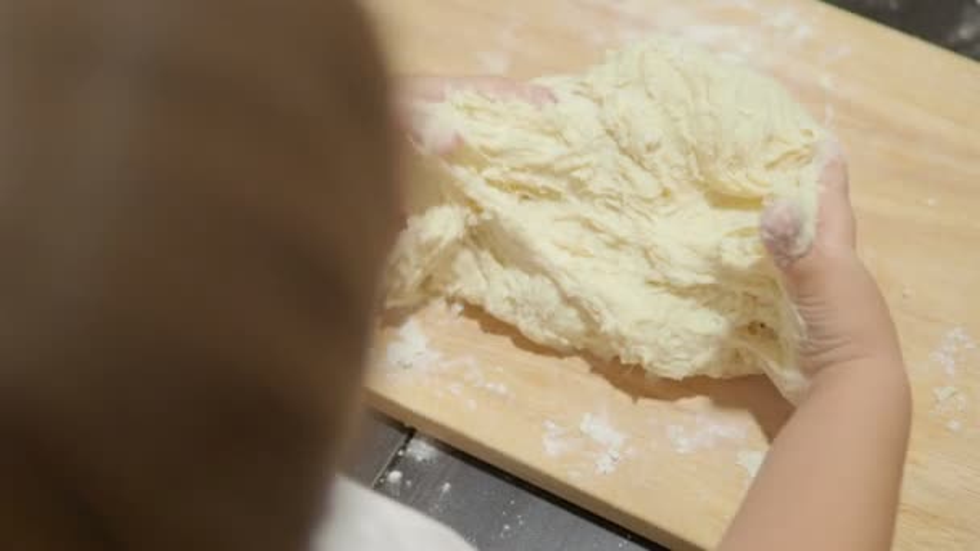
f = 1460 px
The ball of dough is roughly 21.0 centimetres across.
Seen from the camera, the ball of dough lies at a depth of 77.2 centimetres.
